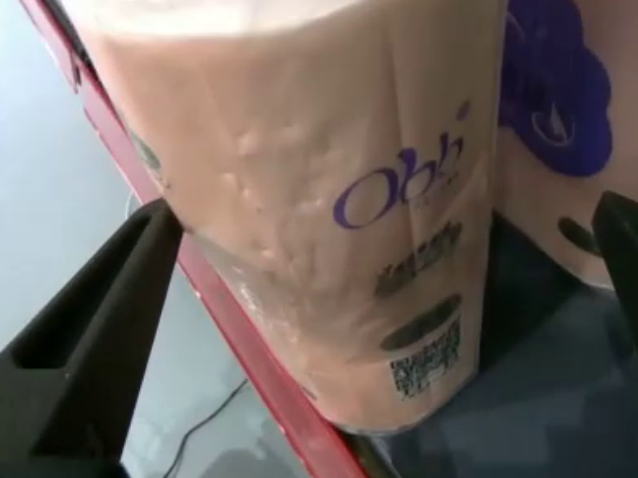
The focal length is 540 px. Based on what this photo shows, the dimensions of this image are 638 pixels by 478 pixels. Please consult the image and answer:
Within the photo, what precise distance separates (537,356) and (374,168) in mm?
163

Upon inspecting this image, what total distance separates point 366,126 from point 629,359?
18.5cm

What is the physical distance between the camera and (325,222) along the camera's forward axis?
0.353 ft

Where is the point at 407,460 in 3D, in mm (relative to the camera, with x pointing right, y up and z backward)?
(37, -92, -220)

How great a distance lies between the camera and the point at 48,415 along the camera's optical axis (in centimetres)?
7.5

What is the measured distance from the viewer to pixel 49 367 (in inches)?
3.42

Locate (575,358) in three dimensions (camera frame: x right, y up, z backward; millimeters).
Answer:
(108, -50, -220)

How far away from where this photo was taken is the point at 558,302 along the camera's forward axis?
0.231 metres

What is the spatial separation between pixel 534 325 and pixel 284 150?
18.0cm

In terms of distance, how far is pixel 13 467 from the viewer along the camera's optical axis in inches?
2.64

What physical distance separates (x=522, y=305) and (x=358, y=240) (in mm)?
150

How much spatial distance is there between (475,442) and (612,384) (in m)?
0.061

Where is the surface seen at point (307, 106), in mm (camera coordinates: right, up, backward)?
(-2, 21, -85)

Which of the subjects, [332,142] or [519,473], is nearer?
[332,142]

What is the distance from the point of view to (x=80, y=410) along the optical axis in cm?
8.2

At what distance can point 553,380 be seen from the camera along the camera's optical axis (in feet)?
0.718

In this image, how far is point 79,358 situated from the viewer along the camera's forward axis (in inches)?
3.28

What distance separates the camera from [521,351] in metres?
0.228

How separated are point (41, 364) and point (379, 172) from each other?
0.217 ft

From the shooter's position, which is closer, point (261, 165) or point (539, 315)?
point (261, 165)

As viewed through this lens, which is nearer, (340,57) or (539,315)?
(340,57)
